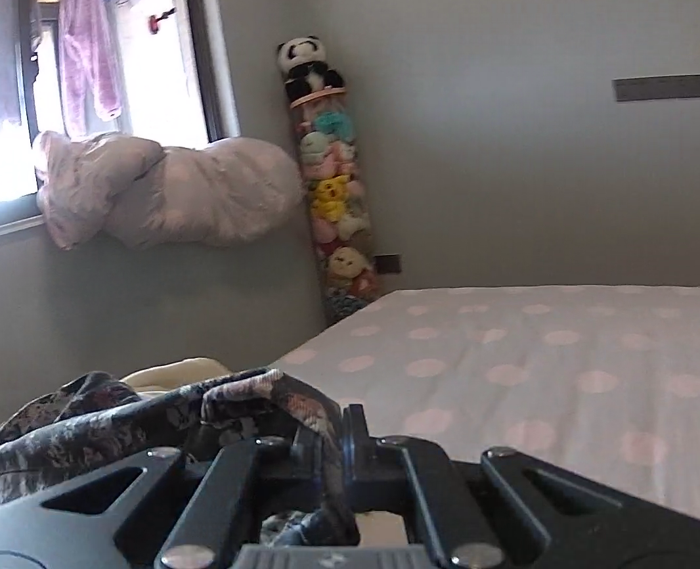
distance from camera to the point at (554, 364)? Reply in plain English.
0.77 metres or so.
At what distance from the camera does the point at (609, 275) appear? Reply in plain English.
Roughly 1.75 metres.
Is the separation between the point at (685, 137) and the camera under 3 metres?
yes
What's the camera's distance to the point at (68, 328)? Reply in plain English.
I'd say 1.30 metres.
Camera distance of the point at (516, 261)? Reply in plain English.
1.96 metres from the camera.
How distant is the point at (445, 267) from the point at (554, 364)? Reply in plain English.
I'd say 1.41 metres.
